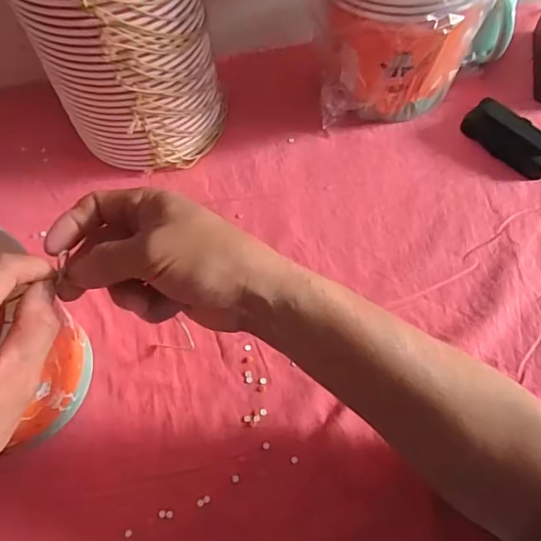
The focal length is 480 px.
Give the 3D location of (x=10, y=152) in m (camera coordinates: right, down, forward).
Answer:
(-0.291, -0.133, 0.550)

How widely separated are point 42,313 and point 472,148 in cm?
46.2

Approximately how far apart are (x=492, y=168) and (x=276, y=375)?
12.81 inches

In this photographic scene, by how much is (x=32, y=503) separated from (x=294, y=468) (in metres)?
0.205

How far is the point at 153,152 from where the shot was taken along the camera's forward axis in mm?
506

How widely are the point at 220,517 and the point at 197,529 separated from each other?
1.9 cm

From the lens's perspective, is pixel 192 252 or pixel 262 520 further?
pixel 262 520

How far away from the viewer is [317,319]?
28.8 cm

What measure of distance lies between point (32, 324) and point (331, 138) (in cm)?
37.9

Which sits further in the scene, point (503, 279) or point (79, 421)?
point (503, 279)

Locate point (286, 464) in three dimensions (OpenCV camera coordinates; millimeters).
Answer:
(13, 156, 383)

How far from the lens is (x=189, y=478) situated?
381 millimetres

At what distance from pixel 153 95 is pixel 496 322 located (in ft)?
1.243

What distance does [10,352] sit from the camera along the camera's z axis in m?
0.262

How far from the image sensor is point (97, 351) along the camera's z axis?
43.7 cm

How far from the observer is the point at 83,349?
40.3 cm

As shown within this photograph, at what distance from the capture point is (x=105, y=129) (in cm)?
49.0

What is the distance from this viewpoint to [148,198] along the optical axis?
30.4cm

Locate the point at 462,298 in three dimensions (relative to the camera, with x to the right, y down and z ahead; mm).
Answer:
(179, 27, 442)

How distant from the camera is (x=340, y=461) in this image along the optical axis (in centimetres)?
38.1

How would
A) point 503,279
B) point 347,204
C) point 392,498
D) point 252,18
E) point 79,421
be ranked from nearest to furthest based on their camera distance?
point 392,498
point 79,421
point 503,279
point 347,204
point 252,18

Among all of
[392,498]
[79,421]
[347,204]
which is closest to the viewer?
[392,498]

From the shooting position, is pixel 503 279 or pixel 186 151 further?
pixel 186 151
